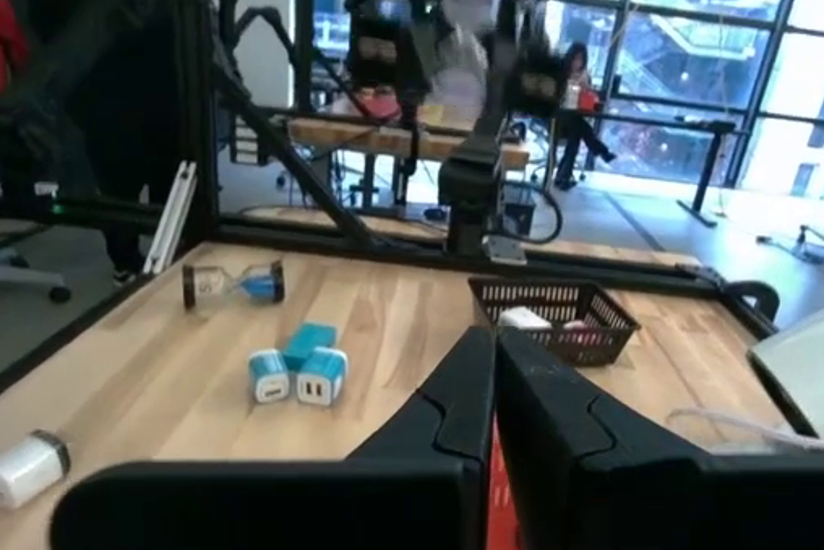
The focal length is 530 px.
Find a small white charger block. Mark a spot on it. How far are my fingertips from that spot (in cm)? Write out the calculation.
Where the fingertips would meet: pixel (503, 353), depth ≈ 10.9 cm
Small white charger block: pixel (28, 469), depth ≈ 31.2 cm
Ahead = object depth − fingertip depth = 31.2 − 10.9 = 20.3 cm
Right of the fingertips ≈ -26.3 cm
Down from the fingertips ≈ 10.5 cm
Total distance = √(ahead² + right² + down²) = √(20.3² + (-26.3)² + 10.5²) = 34.8 cm
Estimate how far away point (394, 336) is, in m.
0.553
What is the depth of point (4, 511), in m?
0.311
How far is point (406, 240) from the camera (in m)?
0.764
